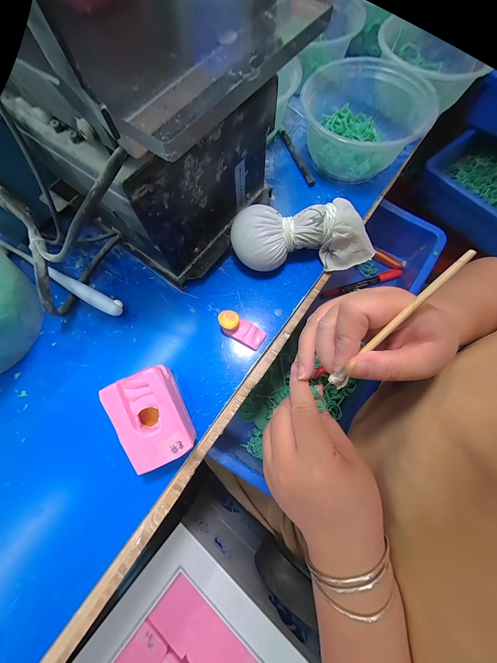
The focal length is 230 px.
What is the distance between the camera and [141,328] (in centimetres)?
23.5

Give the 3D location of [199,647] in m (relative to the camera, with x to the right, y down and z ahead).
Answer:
(-0.063, 0.403, 0.296)

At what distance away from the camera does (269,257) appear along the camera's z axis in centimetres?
22.1

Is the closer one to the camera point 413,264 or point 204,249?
point 204,249

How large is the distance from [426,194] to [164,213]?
0.526 meters

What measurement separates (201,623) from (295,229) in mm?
499

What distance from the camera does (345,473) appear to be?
0.145 meters

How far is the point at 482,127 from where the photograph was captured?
16.59 inches

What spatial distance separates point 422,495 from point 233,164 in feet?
1.005

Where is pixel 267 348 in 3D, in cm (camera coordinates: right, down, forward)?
(1.9, 1.7, 22.7)

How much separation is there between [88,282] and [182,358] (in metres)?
0.136

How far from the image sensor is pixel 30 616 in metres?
0.170

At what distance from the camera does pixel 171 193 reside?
0.160m

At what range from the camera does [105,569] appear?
0.585 feet

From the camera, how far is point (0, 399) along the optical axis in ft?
0.708

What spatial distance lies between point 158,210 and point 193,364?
5.19 inches

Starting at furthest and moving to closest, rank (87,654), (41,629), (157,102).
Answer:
1. (87,654)
2. (41,629)
3. (157,102)

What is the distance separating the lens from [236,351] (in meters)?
0.226

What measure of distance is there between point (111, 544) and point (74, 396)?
0.124m

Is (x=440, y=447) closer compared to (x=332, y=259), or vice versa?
(x=440, y=447)

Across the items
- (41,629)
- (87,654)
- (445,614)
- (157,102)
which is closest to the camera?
(157,102)

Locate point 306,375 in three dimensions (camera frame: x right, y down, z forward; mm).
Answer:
(44, 34, 176)

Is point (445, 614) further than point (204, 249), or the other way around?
point (204, 249)
